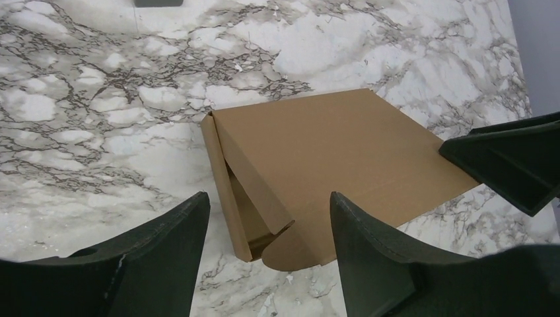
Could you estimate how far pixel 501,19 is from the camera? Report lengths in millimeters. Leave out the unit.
588
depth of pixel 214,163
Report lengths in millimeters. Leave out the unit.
249
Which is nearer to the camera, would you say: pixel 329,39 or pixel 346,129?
pixel 346,129
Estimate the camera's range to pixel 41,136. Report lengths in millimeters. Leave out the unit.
213
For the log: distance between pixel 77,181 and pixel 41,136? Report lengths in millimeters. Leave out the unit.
41
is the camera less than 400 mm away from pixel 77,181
yes
